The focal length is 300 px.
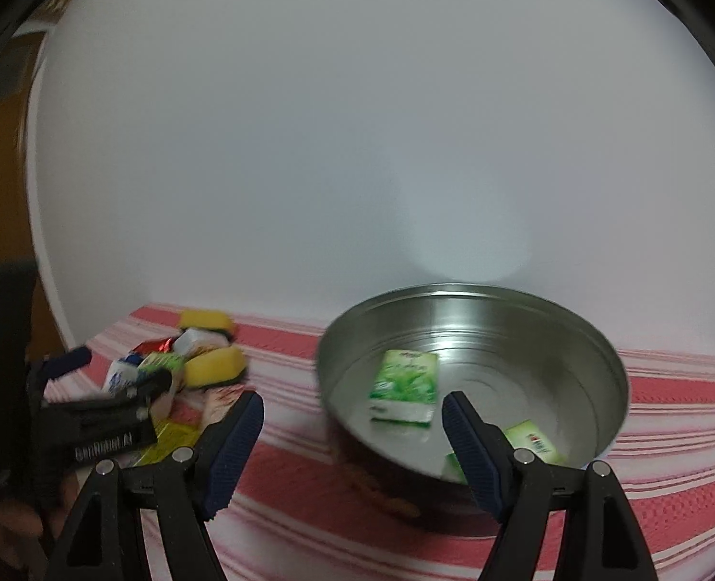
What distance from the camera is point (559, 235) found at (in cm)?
27.8

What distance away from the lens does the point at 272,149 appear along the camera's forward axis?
1.127ft

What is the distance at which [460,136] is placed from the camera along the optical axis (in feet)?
0.885

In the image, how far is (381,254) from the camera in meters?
0.367

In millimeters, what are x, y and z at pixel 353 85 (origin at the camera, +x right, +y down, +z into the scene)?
(-3, -231, 272)

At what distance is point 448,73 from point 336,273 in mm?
290

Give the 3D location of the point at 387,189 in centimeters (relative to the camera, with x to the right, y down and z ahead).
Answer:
(3.6, -11.8, 32.9)

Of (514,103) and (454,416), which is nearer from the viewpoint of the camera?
(454,416)

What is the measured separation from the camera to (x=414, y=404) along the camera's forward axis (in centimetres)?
22.1

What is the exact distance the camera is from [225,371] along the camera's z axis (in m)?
0.278

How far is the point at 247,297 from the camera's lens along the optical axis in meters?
0.451

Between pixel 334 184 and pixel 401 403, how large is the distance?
0.261 meters

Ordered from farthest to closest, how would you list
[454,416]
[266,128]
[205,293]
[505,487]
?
[205,293] → [266,128] → [454,416] → [505,487]

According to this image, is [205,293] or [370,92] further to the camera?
[205,293]

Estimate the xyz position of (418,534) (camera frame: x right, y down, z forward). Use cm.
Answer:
(4.3, 16.3, 14.4)

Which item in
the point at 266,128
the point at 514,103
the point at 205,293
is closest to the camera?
the point at 514,103

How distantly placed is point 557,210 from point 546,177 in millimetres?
40

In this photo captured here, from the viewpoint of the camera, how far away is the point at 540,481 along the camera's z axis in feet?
0.192

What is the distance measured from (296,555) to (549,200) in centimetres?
40.2

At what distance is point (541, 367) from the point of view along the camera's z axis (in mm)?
254

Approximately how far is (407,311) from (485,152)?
19.4cm

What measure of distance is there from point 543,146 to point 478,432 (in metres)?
0.300
